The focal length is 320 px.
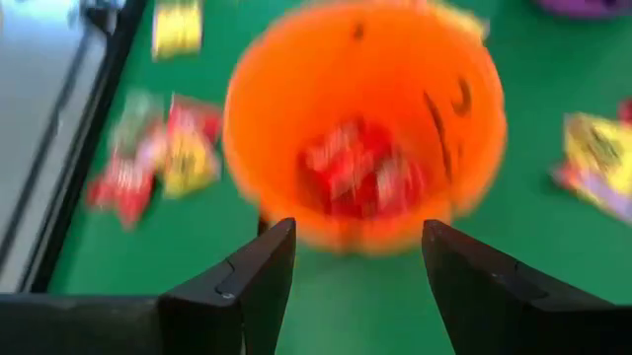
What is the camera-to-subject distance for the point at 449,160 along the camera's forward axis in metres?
0.274

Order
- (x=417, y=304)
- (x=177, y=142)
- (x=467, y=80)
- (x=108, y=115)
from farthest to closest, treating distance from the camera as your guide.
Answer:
(x=108, y=115)
(x=177, y=142)
(x=417, y=304)
(x=467, y=80)

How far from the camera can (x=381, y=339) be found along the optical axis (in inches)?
10.74

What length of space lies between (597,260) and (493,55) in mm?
224

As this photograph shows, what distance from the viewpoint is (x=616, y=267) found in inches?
10.23

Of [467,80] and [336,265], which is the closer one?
[467,80]

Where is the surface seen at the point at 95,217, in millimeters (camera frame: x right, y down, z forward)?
(-258, 43, 365)

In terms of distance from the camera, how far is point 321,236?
179 mm

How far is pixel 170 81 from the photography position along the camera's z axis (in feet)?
1.365

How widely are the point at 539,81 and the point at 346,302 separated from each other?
29.7 centimetres

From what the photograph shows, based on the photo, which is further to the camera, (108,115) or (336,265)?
(108,115)

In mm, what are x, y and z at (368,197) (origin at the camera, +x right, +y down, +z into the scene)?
(46, 16, 294)

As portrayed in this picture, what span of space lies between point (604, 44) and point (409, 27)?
9.89 inches

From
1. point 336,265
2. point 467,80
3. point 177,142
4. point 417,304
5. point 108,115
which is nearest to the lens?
point 467,80

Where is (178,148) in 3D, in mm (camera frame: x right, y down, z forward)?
(-152, -35, 345)

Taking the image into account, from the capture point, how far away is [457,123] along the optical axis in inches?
9.62

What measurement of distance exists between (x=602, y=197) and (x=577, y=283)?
0.078 meters

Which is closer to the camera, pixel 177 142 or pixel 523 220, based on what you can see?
pixel 523 220

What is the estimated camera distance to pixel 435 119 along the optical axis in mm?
270

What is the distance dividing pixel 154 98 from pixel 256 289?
418mm

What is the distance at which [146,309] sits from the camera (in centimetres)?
3.6

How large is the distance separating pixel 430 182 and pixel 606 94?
0.653 ft

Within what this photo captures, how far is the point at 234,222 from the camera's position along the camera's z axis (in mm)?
334
